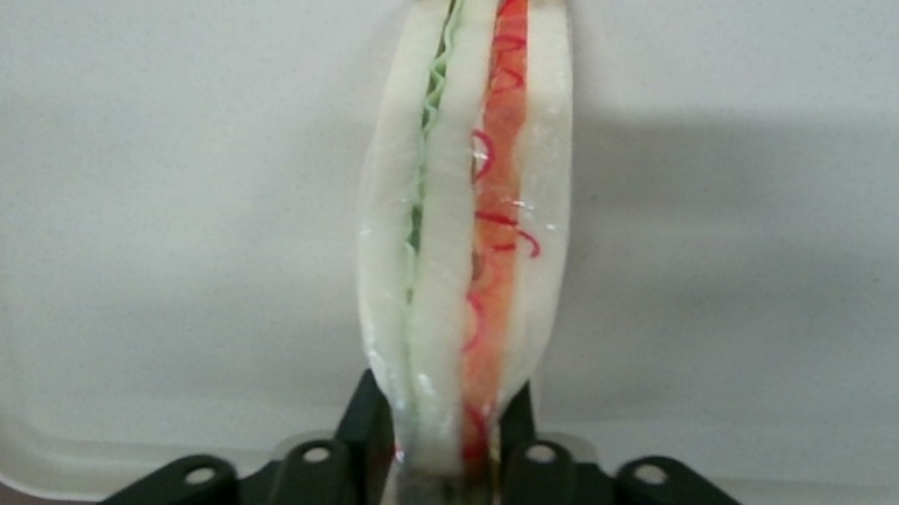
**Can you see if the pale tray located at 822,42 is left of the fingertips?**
No

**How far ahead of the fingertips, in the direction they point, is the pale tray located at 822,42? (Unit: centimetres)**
4.9 centimetres

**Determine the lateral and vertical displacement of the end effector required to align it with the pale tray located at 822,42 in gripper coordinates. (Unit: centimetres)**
Right by 11.4 centimetres; up by 9.4 centimetres

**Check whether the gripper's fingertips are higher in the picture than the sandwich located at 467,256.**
No

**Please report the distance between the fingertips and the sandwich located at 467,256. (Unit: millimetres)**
48 millimetres

